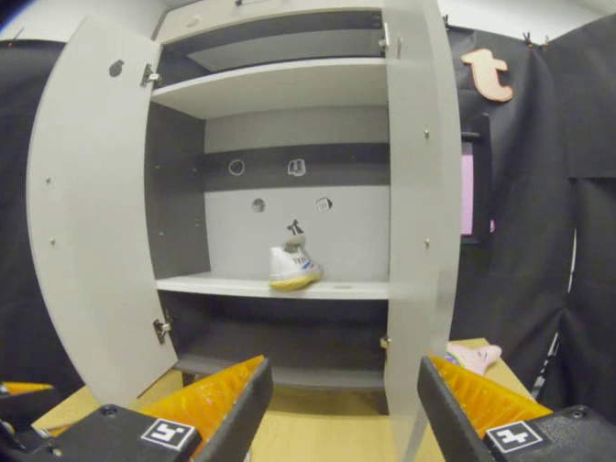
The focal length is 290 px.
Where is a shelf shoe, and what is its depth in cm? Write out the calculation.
Location: (293, 268)
Endpoints: (268, 278), (310, 255)
Size in the image = sqrt((310 - 268)^2 + (278 - 255)^2) = 48 px
Physical size ≈ 8.0 cm
Depth = focal length * physical size / size in the image = 290 * 8.0 / 48 = 48.3 cm
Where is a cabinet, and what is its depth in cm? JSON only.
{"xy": [269, 141], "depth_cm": 65.0}
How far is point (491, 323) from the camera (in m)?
0.909
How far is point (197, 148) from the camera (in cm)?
61.7
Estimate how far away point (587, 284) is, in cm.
75.5
